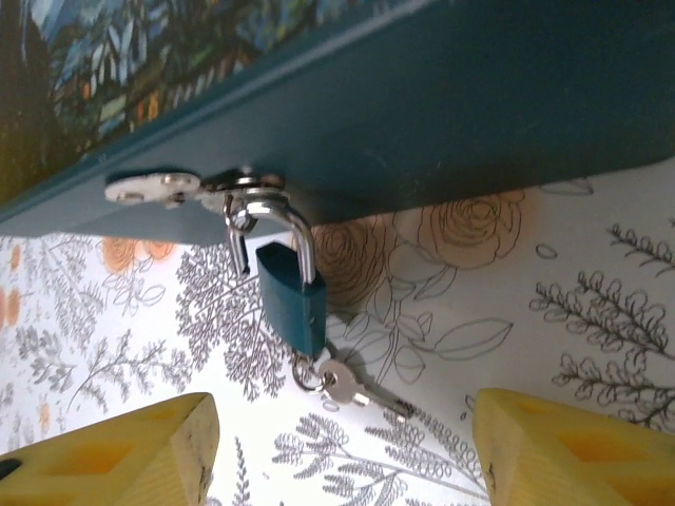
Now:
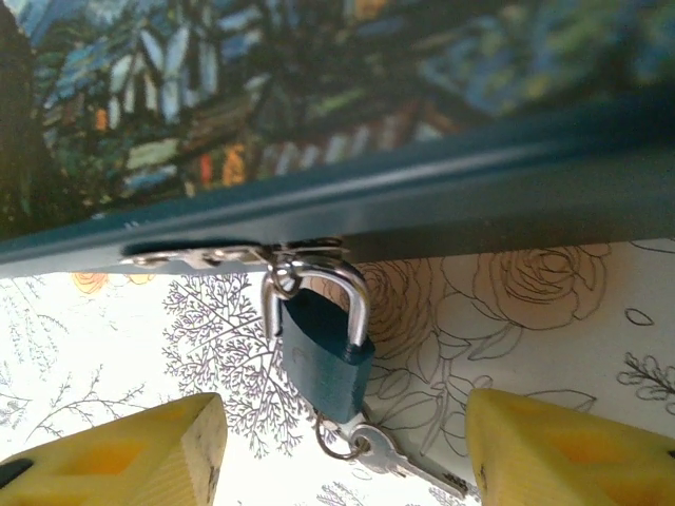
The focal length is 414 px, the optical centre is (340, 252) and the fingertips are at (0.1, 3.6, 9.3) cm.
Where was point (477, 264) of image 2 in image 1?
[420, 217]
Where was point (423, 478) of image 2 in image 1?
[378, 403]
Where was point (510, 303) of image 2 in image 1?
[447, 248]
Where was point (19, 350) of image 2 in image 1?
[65, 324]
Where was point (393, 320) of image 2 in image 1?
[356, 272]
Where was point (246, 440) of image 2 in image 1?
[241, 385]
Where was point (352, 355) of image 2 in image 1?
[306, 288]
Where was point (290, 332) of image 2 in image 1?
[262, 276]
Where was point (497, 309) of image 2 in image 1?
[436, 254]
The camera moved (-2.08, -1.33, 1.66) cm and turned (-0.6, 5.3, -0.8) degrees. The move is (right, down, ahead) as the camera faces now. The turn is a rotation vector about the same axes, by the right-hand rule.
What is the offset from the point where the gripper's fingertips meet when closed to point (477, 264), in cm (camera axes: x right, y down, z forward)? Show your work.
Match in image 1: (420, 217)
Lens distortion: small
Corrected for the turn = (420, 217) rotated by (0.6, -5.3, 0.8) degrees = (381, 214)
Shift in x = 381 - 477 = -96 px
Pixels from centre = 381 - 340 = 41 px
Depth = (focal length * move right - pixels from centre * move ahead) / shift = (414 * (-2.08) - 41 * 1.66) / (-96) = (-861.12 - 68.06) / (-96) = -929.18 / (-96) = 9.7 cm
Right of the camera = (x - centre x) * depth / focal length = (477 - 340) * 9.7 / 414 = 3.2 cm
Down from the camera = (y - centre y) * depth / focal length = (264 - 252) * 9.7 / 414 = 0.3 cm
Offset = (right, down, depth) - fingertips = (3.2, 0.3, 9.7) - (0.1, 3.6, 9.3) = (3.1, -3.3, 0.4) cm
Would closing now pinch that exact spot? no
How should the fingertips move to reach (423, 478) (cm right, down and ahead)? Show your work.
Match in image 1: (378, 403)
Lens distortion: small
Corrected for the turn = (378, 403) rotated by (0.6, -5.3, 0.8) degrees = (337, 398)
Shift in x = 337 - 423 = -86 px
Pixels from centre = 337 - 340 = -3 px
Depth = (focal length * move right - pixels from centre * move ahead) / shift = (414 * (-2.08) - (-3) * 1.66) / (-86) = (-861.12 - (-4.98)) / (-86) = -856.14 / (-86) = 10.0 cm
Right of the camera = (x - centre x) * depth / focal length = (423 - 340) * 10.0 / 414 = 2.0 cm
Down from the camera = (y - centre y) * depth / focal length = (478 - 252) * 10.0 / 414 = 5.5 cm
Offset = (right, down, depth) - fingertips = (2.0, 5.5, 10.0) - (0.1, 3.6, 9.3) = (1.9, 1.9, 0.7) cm
Would closing now pinch that exact spot? no
